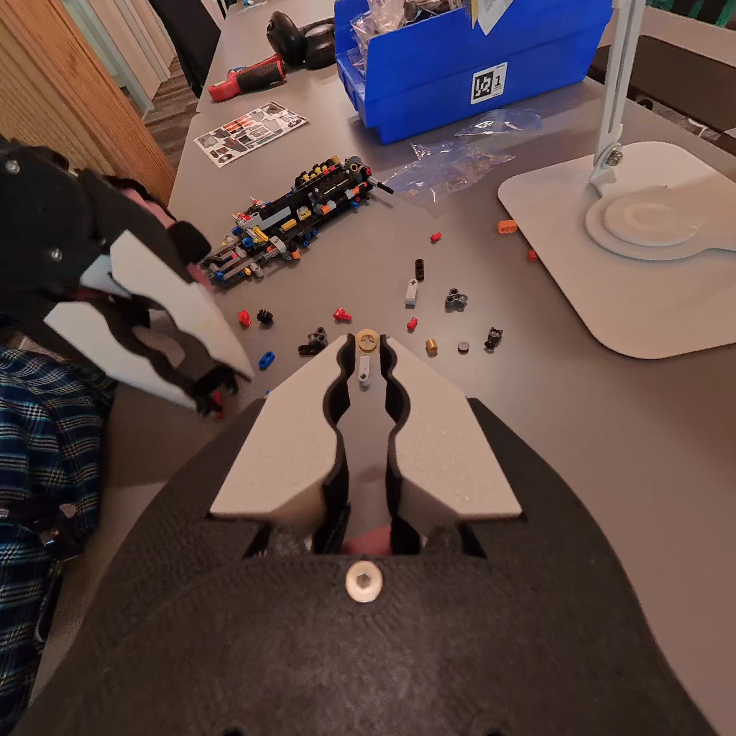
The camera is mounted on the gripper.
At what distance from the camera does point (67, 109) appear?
Roughly 0.502 metres from the viewpoint.
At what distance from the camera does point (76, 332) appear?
Roughly 0.172 metres from the viewpoint.
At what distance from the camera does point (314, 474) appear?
Roughly 0.071 metres from the viewpoint.
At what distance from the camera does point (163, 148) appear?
Roughly 2.669 metres from the viewpoint.
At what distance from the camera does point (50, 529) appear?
Roughly 0.190 metres from the viewpoint.
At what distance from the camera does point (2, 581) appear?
Roughly 0.168 metres from the viewpoint.
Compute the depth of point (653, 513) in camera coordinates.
Depth: 0.158 metres.
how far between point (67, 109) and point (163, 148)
2.920 metres
